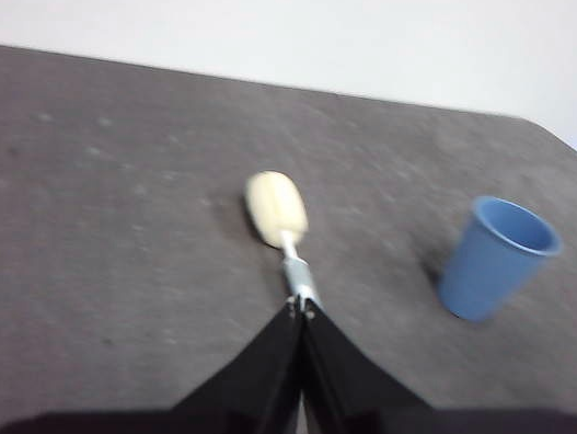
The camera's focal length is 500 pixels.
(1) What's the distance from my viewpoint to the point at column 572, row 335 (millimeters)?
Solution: 532 mm.
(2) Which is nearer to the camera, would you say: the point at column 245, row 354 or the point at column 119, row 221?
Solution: The point at column 245, row 354.
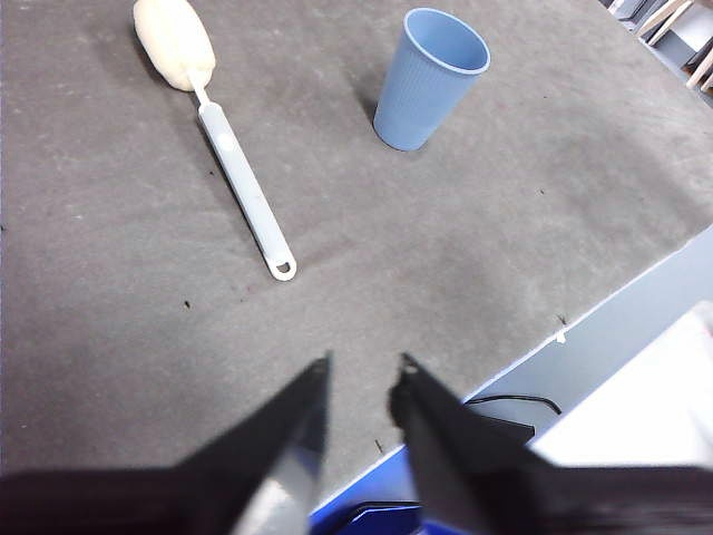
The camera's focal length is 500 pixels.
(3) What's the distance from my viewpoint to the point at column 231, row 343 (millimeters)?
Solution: 335 mm.
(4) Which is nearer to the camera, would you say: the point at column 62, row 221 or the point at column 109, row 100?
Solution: The point at column 62, row 221.
